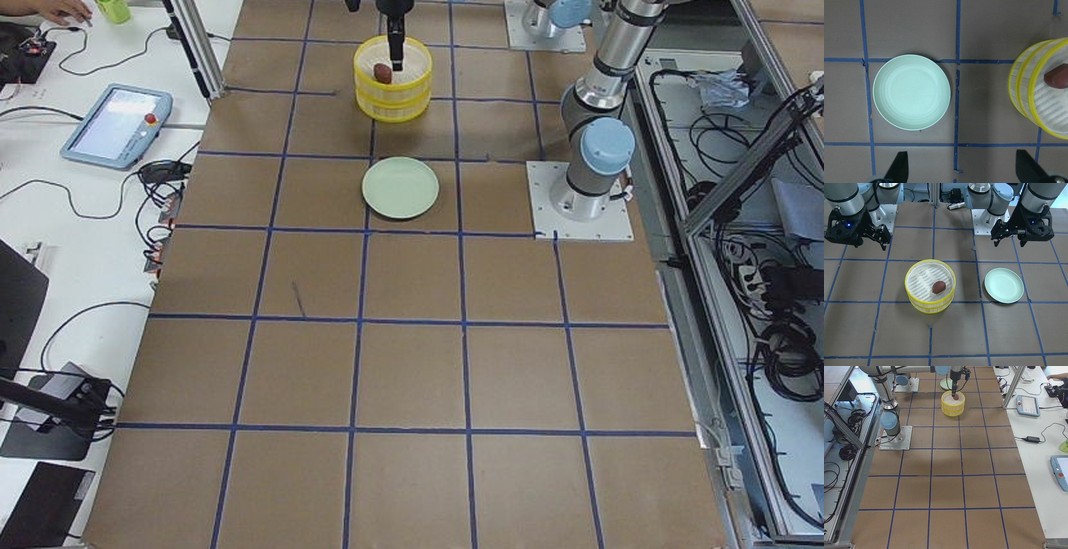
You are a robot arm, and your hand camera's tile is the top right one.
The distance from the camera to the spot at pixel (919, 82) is forty-eight centimetres.
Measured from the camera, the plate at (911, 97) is forty-eight centimetres away.
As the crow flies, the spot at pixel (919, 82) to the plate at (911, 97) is five centimetres.
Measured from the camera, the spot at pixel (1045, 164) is fifty-three centimetres away.
